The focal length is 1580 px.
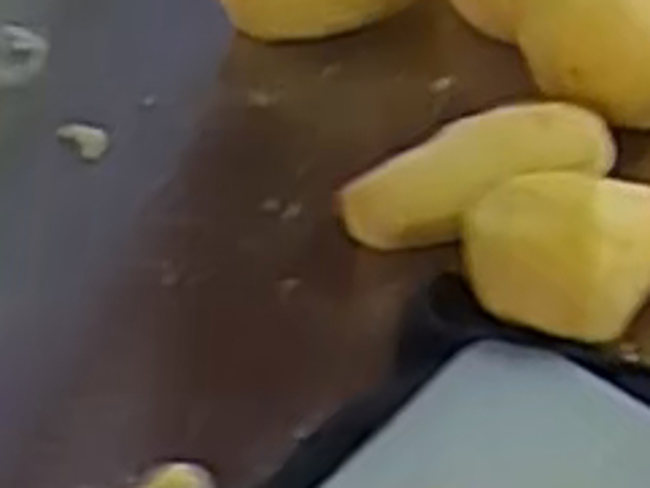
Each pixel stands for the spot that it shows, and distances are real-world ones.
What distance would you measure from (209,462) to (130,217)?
0.12 metres

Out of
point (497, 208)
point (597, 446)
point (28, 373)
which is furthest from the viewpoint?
point (28, 373)

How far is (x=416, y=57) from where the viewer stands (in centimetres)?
58.8

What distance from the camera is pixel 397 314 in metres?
0.50

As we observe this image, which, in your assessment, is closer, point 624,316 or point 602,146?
point 624,316

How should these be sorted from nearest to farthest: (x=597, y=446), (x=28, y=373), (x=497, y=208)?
(x=597, y=446)
(x=497, y=208)
(x=28, y=373)

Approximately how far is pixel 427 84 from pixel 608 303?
5.79 inches

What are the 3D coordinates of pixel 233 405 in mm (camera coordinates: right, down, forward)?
(-28, 50, 487)

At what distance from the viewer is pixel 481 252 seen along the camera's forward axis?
47.9 centimetres

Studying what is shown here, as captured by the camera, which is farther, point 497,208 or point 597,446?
point 497,208

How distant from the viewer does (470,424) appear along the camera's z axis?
1.485 feet

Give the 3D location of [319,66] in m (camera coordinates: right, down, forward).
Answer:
(-0.002, -0.066, 0.594)

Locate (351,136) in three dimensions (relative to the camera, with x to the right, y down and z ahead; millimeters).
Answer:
(10, -39, 580)

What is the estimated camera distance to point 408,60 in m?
0.59

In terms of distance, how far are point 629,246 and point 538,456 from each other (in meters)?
0.07

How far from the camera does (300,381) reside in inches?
19.17

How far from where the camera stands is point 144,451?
1.592 feet

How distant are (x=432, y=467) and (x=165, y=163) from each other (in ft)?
0.60

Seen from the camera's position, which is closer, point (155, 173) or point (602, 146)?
point (602, 146)

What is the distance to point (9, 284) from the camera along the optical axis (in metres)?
0.57

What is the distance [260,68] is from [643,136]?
0.15 m

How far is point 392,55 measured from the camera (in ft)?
1.94
